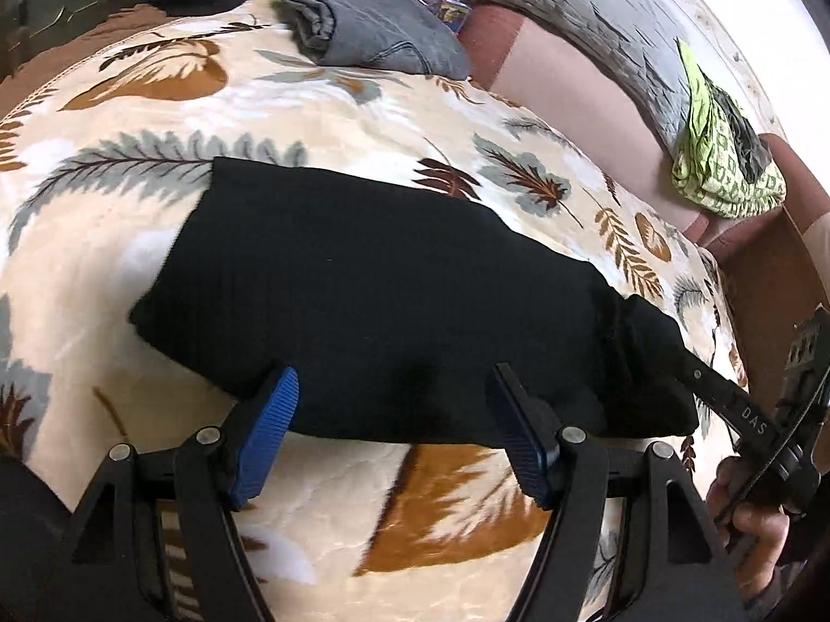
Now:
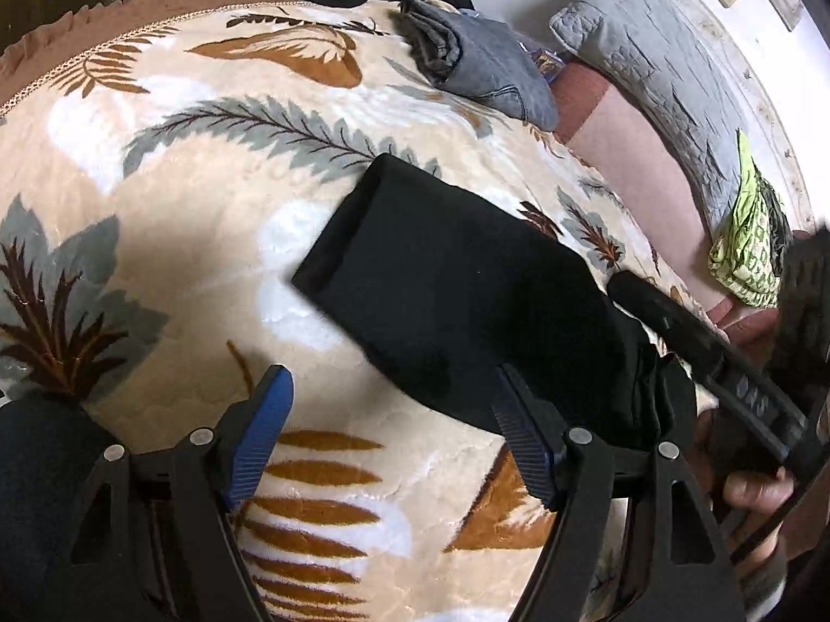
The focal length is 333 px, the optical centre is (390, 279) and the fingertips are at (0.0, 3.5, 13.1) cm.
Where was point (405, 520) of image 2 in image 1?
[296, 547]
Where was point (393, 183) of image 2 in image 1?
[224, 187]
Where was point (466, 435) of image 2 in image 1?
[353, 449]
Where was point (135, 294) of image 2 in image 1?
[28, 361]
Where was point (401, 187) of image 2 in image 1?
[234, 188]
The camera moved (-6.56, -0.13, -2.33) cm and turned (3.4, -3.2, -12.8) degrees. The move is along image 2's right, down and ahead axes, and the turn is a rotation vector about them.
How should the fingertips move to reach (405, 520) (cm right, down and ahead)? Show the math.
Match in image 1: (296, 547)
Lens distortion: too large to triangulate
Depth by eye ≈ 12.1 cm
Right of the camera ≈ 0.6 cm
Down from the camera ≈ 10.9 cm
From the fingertips = (right, down, depth) − fingertips = (0.6, 10.9, 12.1) − (0.0, 3.5, 13.1) = (0.6, 7.4, -1.0) cm
If I closed now, would that point be between the fingertips? no
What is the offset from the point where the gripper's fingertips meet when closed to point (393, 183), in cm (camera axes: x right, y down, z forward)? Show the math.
Match in image 1: (224, 187)
Lens distortion: too large to triangulate
Depth by eye ≈ 17.2 cm
Right of the camera ≈ 0.1 cm
Down from the camera ≈ -5.1 cm
From the fingertips = (right, down, depth) − fingertips = (0.1, -5.1, 17.2) − (0.0, 3.5, 13.1) = (0.1, -8.6, 4.1) cm
If I closed now, would that point be between the fingertips? no
